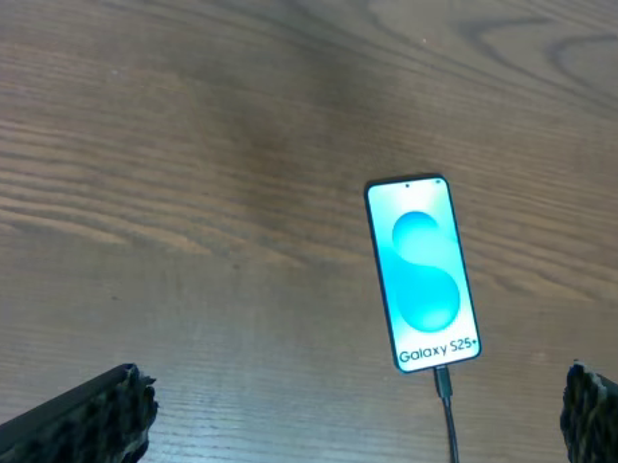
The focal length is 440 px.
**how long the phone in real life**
15.8cm

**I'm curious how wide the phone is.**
7.4cm

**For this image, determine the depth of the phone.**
35.7cm

